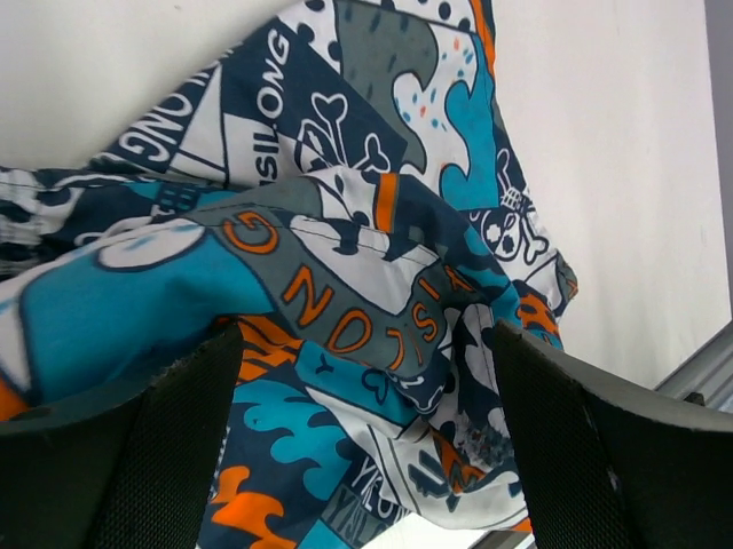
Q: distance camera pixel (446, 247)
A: 21.6 centimeters
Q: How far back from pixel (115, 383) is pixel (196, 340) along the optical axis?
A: 3.6 centimeters
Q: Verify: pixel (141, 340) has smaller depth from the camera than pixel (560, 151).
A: Yes
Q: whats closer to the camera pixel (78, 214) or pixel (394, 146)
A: Pixel (78, 214)
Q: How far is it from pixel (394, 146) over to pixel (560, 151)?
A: 17.8 centimeters
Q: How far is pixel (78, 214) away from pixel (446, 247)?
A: 15.4 centimeters
